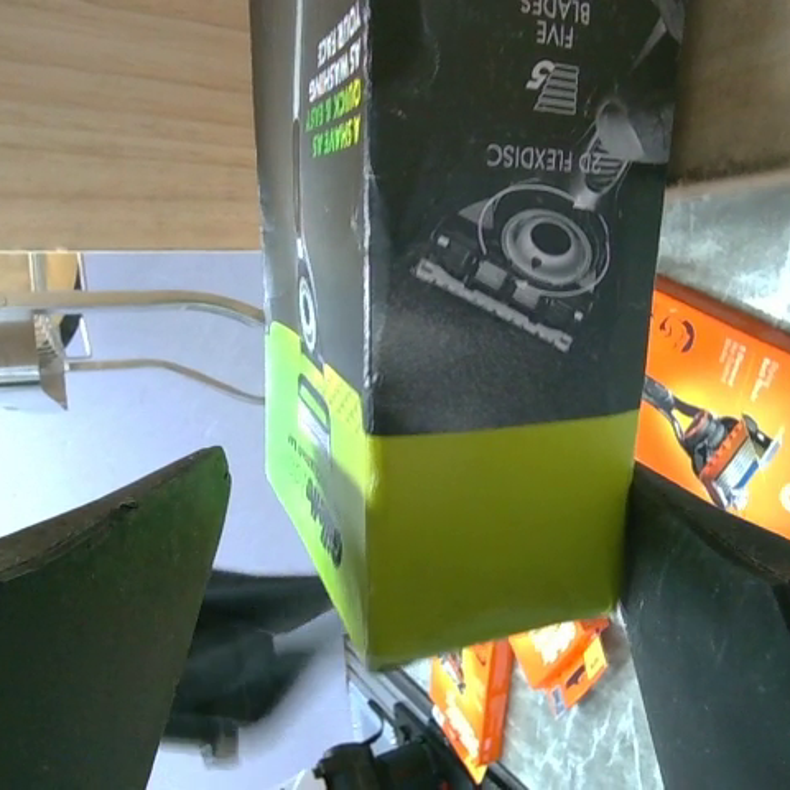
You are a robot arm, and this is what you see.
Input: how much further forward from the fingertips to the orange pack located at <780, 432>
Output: 10.2 centimeters ahead.
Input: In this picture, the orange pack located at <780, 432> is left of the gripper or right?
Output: Right, judging by the image.
